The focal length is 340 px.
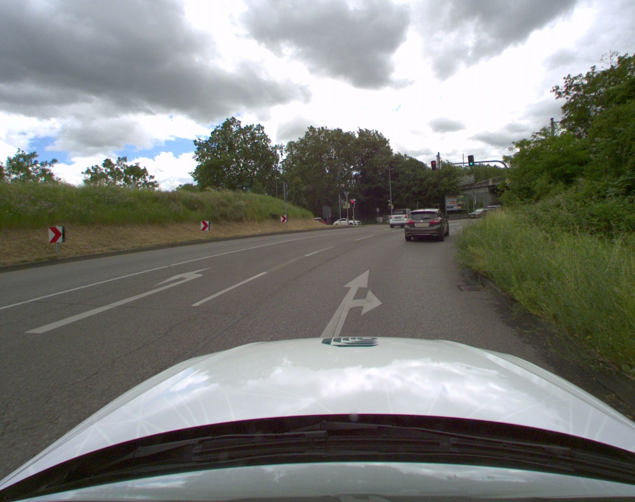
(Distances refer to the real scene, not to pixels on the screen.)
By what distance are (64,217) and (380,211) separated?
5836 cm

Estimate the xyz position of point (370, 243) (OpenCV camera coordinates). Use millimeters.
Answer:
(2471, -343, 15209)

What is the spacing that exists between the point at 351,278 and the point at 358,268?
1.32 metres

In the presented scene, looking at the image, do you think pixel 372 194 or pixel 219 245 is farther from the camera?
pixel 372 194

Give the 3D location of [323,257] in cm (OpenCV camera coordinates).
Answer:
(24, 18, 1112)

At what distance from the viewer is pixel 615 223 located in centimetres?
723

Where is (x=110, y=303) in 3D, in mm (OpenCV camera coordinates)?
(-3450, 835, 6172)

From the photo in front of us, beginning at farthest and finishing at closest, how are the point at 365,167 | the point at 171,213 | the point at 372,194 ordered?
the point at 372,194 > the point at 365,167 > the point at 171,213

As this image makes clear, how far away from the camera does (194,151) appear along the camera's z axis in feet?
166

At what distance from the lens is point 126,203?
1809cm

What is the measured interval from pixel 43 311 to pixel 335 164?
185 ft

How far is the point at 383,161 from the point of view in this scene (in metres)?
69.2

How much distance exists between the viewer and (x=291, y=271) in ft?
28.4

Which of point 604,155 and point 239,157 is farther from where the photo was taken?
point 239,157

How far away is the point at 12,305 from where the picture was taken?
6060 millimetres

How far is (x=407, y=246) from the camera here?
44.7ft

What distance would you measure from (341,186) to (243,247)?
4991 cm

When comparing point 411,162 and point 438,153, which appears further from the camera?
point 438,153

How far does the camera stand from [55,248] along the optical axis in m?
13.1

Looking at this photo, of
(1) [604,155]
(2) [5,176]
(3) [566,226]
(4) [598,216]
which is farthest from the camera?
(2) [5,176]

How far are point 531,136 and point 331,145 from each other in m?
46.6

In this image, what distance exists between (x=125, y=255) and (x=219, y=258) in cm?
423

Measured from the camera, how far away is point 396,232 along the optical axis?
21483 mm
